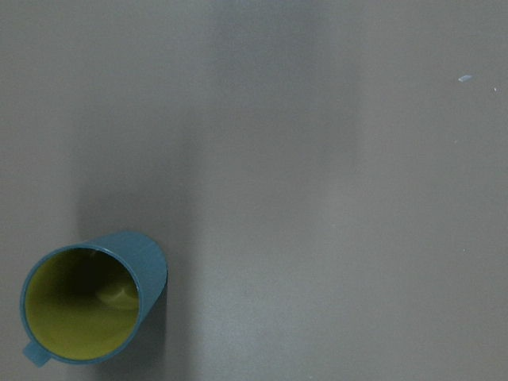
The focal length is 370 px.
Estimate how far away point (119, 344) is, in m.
0.25
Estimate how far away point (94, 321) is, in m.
0.30
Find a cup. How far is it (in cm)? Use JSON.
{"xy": [88, 305], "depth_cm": 32.2}
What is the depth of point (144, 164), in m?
0.34
